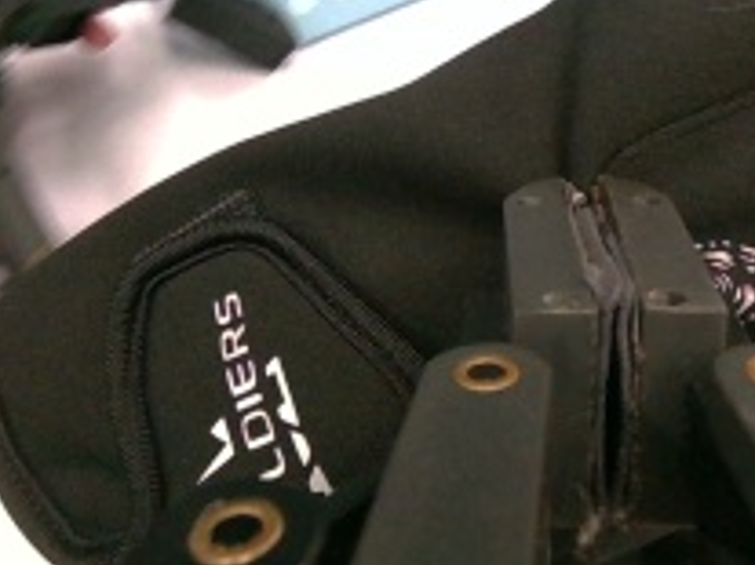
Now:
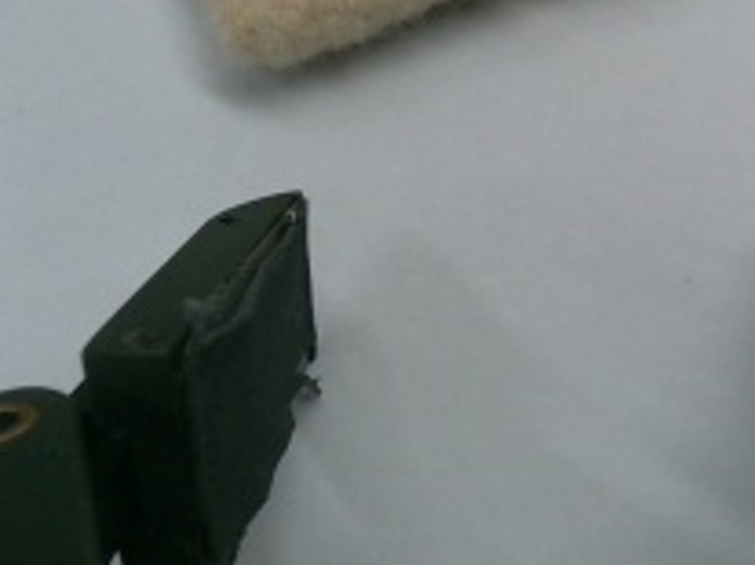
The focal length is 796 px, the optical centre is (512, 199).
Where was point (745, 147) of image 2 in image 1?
out of view
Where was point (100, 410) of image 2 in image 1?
on the gripper
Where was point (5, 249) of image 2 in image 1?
out of view
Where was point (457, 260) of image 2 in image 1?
out of view
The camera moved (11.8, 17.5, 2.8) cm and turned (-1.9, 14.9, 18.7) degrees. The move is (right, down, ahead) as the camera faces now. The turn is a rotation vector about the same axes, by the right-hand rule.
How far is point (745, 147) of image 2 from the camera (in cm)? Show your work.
In image 1: out of view, so can't triangulate
Depth ≈ 12.7 cm
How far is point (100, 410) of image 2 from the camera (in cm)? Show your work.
In image 1: it moves with the camera, so can't triangulate
Depth ≈ 6.3 cm
